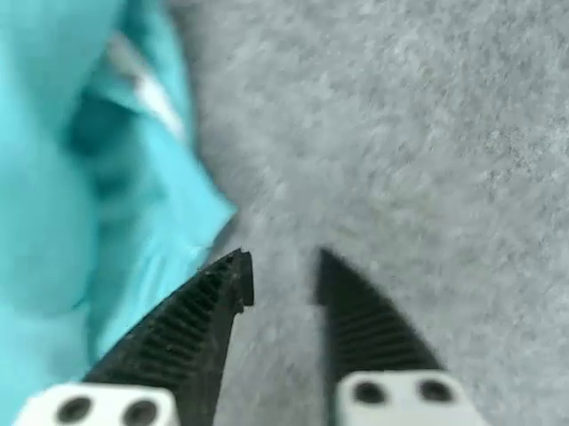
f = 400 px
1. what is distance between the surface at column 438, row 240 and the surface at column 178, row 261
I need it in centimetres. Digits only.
11.0
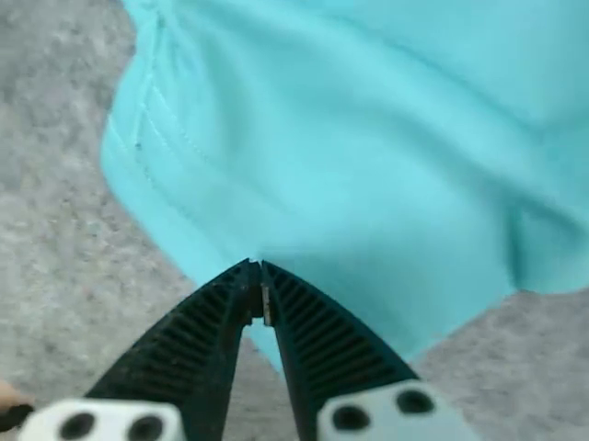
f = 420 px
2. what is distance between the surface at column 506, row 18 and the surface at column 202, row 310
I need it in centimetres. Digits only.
10.5
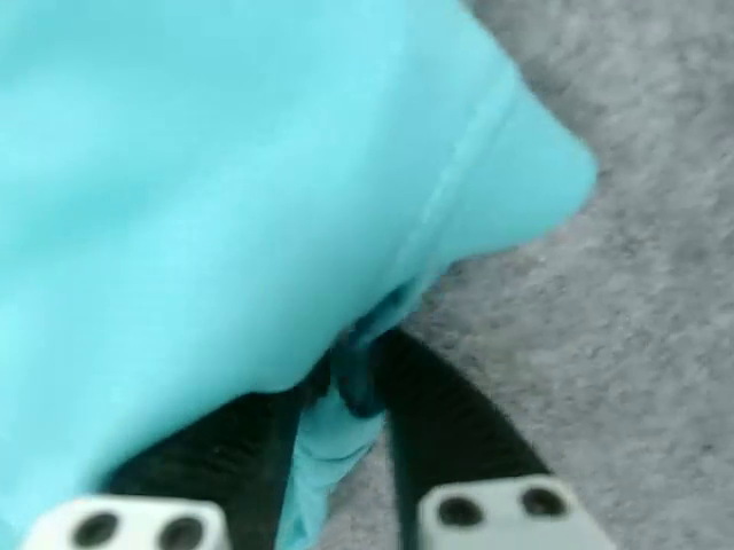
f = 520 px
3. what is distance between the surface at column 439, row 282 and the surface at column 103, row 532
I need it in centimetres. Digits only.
8.0
